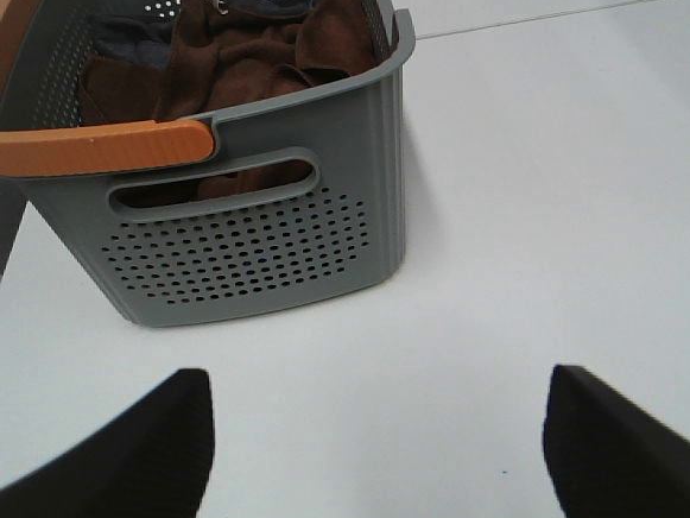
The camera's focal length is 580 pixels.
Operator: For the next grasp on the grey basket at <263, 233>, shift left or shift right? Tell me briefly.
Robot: The grey basket at <263, 233>? left.
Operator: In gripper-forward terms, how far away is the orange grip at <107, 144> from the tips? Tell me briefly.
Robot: Something like 20.1 cm.
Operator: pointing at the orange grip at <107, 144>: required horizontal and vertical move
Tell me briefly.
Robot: Slide 13.4 cm left and 1.8 cm up.
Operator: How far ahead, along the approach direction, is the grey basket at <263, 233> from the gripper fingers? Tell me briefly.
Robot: Estimated 25.6 cm.
